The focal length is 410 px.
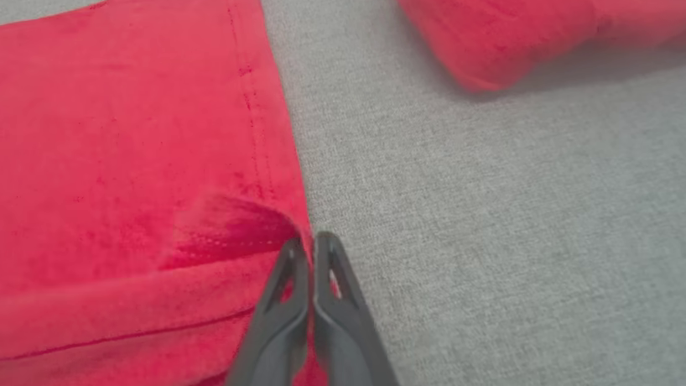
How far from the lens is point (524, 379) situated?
0.128 m

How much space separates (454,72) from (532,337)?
10.4 centimetres

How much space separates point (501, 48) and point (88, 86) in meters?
0.189

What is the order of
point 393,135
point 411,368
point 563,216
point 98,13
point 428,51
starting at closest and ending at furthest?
point 411,368
point 563,216
point 393,135
point 428,51
point 98,13

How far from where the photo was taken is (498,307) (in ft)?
0.455

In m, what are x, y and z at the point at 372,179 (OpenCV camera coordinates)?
(0.011, -0.005, 0.165)

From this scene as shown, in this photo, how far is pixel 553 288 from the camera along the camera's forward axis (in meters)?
0.141

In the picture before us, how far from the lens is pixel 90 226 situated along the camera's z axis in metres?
0.155

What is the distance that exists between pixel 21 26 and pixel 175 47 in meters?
0.108

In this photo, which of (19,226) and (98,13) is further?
(98,13)

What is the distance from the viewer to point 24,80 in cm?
20.2

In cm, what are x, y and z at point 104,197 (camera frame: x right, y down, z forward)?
(-9.8, 0.2, 16.2)

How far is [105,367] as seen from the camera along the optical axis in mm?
123

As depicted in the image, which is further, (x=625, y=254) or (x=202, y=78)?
(x=202, y=78)

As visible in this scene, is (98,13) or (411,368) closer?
(411,368)

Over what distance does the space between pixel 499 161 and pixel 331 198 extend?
67mm

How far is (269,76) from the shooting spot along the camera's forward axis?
19.2cm

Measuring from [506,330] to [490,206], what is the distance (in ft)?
0.147

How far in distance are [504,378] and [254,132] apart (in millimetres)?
129

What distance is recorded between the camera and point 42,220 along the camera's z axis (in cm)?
15.7

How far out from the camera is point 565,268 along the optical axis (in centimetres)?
14.5

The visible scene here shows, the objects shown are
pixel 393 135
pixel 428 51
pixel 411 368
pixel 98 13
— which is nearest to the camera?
pixel 411 368

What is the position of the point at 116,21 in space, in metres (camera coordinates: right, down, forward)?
(-0.126, -0.096, 0.224)
